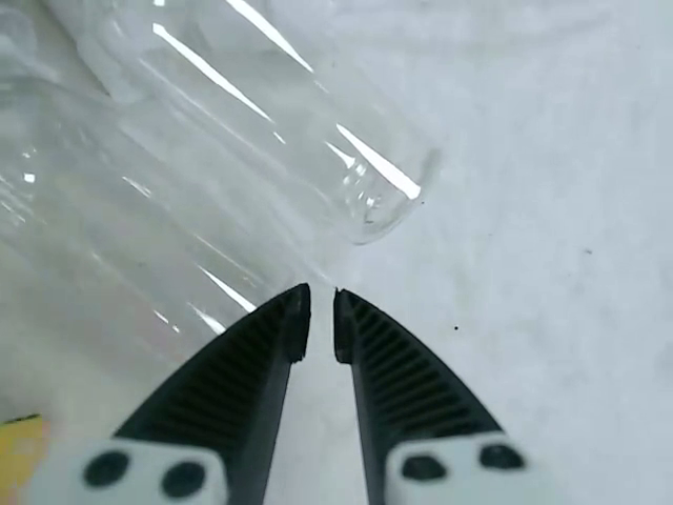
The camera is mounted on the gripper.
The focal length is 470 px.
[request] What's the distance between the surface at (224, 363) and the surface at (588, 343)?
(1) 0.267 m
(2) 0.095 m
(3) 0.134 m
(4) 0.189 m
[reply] (3) 0.134 m
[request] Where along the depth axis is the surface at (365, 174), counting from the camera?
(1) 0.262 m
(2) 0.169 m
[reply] (2) 0.169 m
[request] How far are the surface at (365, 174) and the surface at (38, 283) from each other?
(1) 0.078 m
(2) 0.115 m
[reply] (2) 0.115 m
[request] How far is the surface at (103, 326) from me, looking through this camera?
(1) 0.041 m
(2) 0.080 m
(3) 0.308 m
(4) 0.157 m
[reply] (4) 0.157 m
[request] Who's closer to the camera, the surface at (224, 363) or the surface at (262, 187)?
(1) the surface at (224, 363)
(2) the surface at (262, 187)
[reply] (1) the surface at (224, 363)
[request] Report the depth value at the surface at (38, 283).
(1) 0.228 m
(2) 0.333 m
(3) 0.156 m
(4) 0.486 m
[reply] (3) 0.156 m
